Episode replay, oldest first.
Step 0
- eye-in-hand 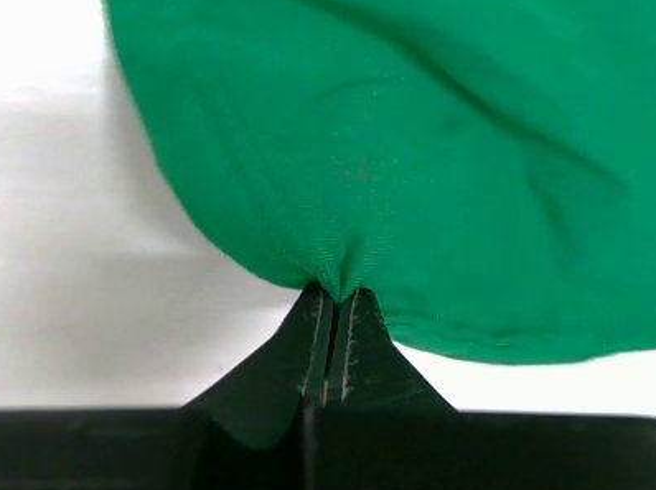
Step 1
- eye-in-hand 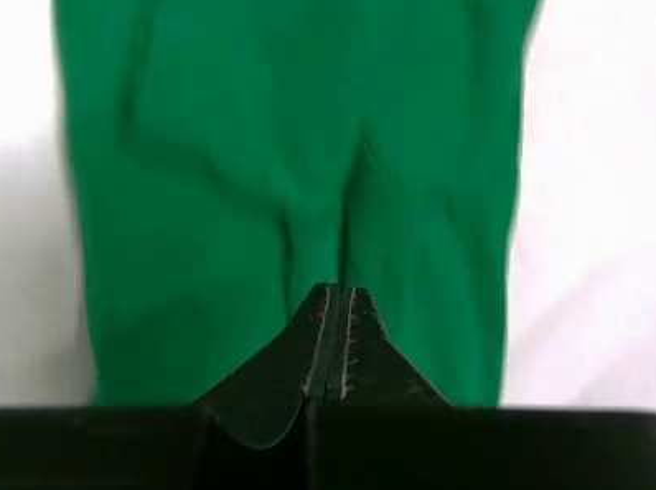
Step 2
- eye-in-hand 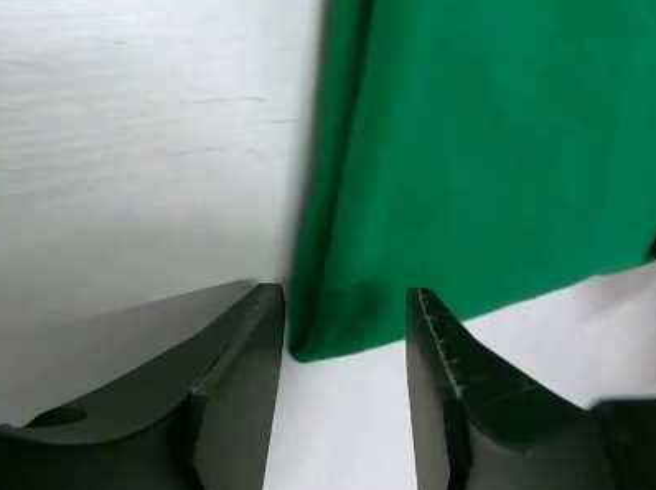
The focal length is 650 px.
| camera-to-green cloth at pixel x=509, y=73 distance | 17.3 cm |
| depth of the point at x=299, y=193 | 14.8 cm |
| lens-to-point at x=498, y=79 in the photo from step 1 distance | 27.8 cm |
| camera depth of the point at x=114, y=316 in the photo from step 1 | 20.8 cm |
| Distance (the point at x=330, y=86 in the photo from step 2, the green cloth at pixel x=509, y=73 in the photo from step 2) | 6.1 cm |
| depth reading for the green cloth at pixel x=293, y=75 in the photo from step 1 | 22.6 cm |
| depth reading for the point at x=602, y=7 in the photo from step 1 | 30.8 cm |
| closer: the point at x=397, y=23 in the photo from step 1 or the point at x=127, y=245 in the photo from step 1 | the point at x=127, y=245 in the photo from step 1 |
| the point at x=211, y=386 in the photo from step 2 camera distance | 9.0 cm |
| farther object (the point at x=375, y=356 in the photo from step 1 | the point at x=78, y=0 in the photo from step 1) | the point at x=78, y=0 in the photo from step 1 |
